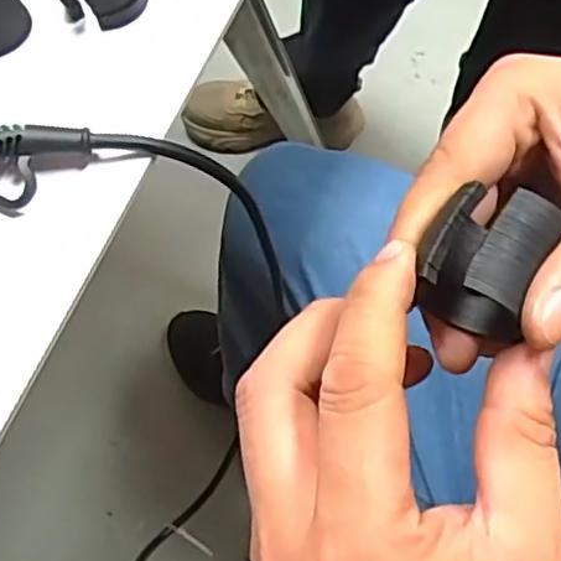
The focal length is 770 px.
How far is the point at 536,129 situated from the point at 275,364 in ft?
0.356

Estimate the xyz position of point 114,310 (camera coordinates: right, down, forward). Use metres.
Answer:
(-0.215, 0.038, 0.998)

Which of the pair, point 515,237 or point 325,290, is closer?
point 515,237

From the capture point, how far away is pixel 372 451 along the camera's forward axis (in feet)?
0.609

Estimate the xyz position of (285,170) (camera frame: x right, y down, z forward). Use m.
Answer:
(0.003, -0.075, 0.521)

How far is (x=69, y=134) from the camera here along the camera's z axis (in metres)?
0.296

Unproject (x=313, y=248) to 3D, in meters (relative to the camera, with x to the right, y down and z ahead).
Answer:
(0.022, -0.021, 0.493)

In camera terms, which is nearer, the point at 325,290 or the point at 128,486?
the point at 325,290

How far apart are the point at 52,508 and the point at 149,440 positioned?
140mm

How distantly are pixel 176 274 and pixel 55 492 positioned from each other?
1.009 ft

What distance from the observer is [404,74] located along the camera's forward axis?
1.181 meters

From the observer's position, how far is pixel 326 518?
0.606 ft

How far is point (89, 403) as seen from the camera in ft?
3.195

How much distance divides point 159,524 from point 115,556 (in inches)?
2.49

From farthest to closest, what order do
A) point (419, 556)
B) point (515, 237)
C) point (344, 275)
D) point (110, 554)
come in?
1. point (110, 554)
2. point (344, 275)
3. point (515, 237)
4. point (419, 556)

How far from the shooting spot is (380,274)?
204 mm

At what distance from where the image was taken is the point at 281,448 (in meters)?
0.206

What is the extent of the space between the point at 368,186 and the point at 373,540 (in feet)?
1.165

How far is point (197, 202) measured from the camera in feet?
3.313

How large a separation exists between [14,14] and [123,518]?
0.751 meters

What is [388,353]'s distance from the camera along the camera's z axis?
0.636 ft

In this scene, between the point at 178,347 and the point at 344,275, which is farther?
the point at 178,347

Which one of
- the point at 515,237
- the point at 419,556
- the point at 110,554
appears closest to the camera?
the point at 419,556
